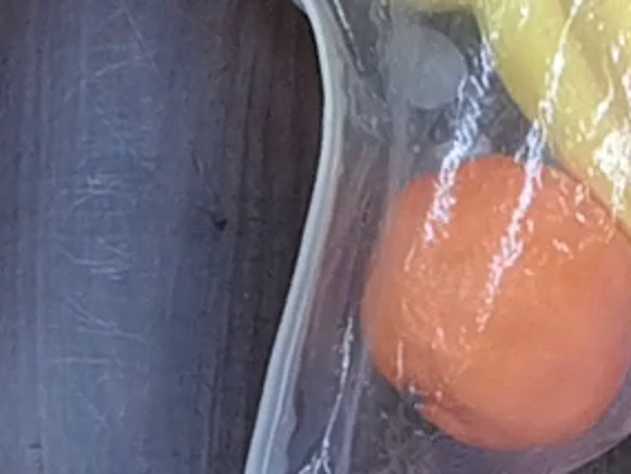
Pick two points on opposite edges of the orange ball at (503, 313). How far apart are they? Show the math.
Actual span ≈ 6.6 cm
Endpoints: (470, 444), (542, 167)
Span in the image = √((542 - 470)² + (444 - 167)²) = 286 px
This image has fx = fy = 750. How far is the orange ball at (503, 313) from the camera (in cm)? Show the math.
Distance from the camera = focal length × actual span / span in the image = 750 × 6.6 / 286 = 17.3 cm
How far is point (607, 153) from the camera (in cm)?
14.7
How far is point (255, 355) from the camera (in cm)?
23.9
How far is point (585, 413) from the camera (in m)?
0.166
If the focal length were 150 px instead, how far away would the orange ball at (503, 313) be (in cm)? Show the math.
Distance from the camera = focal length × actual span / span in the image = 150 × 6.6 / 286 = 3.5 cm
